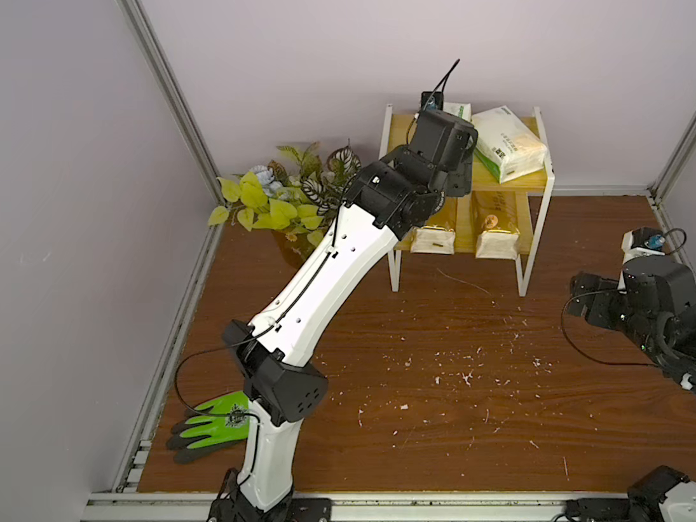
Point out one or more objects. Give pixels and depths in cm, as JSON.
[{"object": "wooden two-tier shelf white frame", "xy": [503, 220], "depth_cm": 84.6}, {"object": "potted plant in glass vase", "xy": [287, 194], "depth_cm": 93.7}]
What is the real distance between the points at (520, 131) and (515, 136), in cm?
2.0
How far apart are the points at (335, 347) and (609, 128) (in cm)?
79.9
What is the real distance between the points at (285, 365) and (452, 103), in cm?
50.8
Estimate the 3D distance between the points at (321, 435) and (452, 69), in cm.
67.8
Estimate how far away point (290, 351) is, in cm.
47.2
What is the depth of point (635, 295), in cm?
51.9
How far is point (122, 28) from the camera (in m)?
0.891
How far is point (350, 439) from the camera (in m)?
0.851
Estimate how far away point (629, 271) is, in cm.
51.9
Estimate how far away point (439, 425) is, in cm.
85.7
